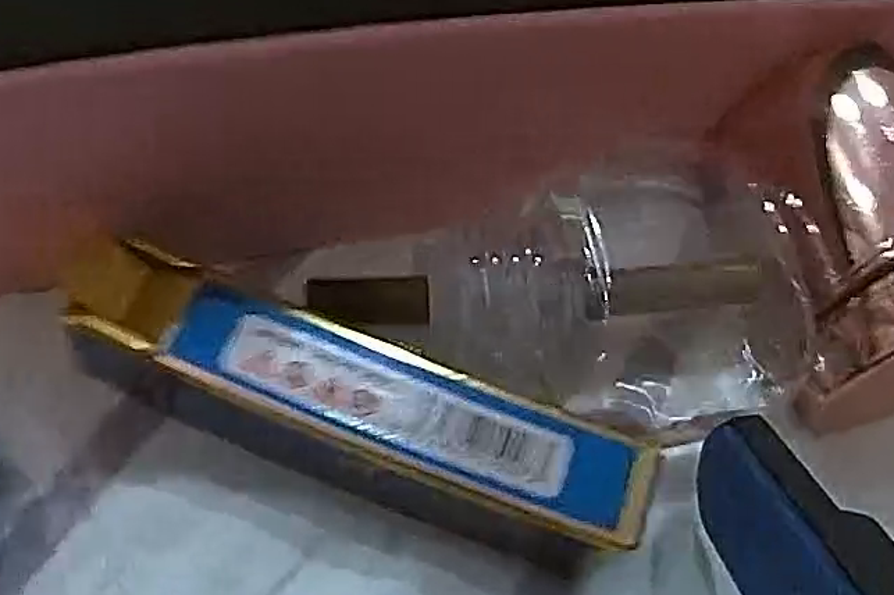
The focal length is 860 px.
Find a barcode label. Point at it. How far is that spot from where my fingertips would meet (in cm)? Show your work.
Where the fingertips would meet: pixel (335, 398), depth ~ 13.1 cm
Barcode label: pixel (330, 380), depth ~ 10.5 cm
Ahead = object depth - fingertip depth = 10.5 - 13.1 = -2.6 cm
Right of the fingertips ~ -0.1 cm
Down from the fingertips ~ -0.9 cm
Distance = sqrt(ahead**2 + right**2 + down**2) = sqrt((-2.6)**2 + (-0.1)**2 + (-0.9)**2) = 2.8 cm
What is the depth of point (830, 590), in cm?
7.1
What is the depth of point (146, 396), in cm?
11.5
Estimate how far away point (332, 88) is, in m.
0.106
